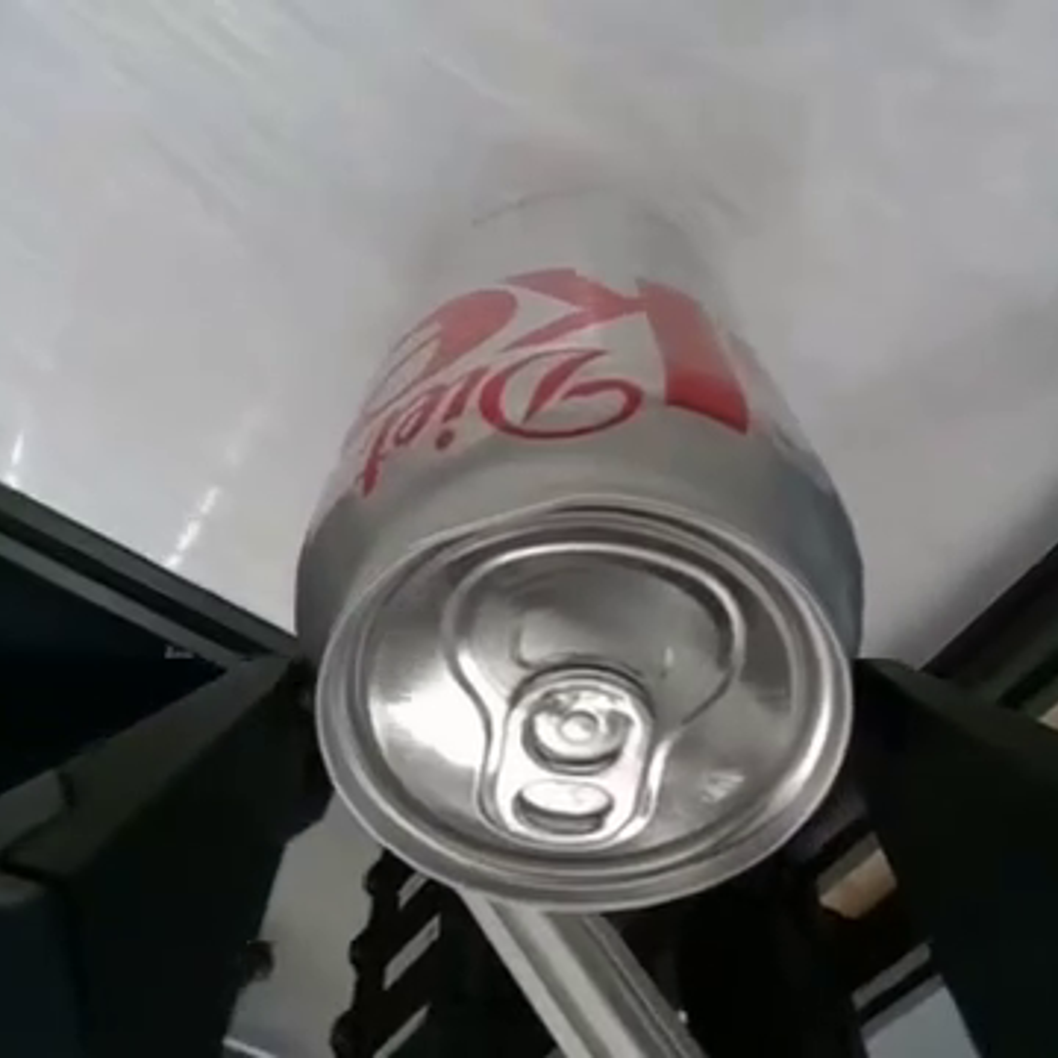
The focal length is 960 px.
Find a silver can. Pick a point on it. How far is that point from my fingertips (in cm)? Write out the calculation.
Where the fingertips would meet: pixel (583, 694), depth ≈ 10.9 cm
Silver can: pixel (583, 559), depth ≈ 9.1 cm
Ahead = object depth - fingertip depth = 9.1 - 10.9 = -1.8 cm
Right of the fingertips ≈ -0.2 cm
Down from the fingertips ≈ -1.6 cm
Total distance = √(ahead² + right² + down²) = √((-1.8)² + (-0.2)² + (-1.6)²) = 2.4 cm
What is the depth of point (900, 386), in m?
0.194
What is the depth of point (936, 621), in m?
0.220
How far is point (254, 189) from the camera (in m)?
0.183
